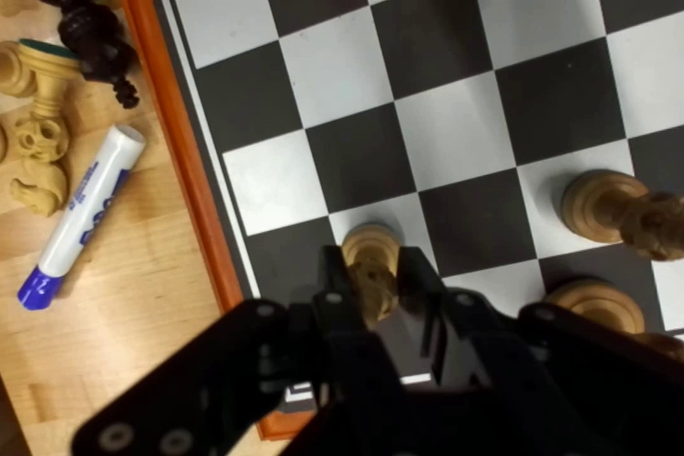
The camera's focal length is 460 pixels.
Can you estimate how wide the white marker near (87, 202) actually is? Roughly 17 millimetres
Depth reading at the white marker near (87, 202)? Roughly 244 millimetres
Please tell me the depth of the white square near (548, 235) as seen from the camera. Roughly 199 millimetres
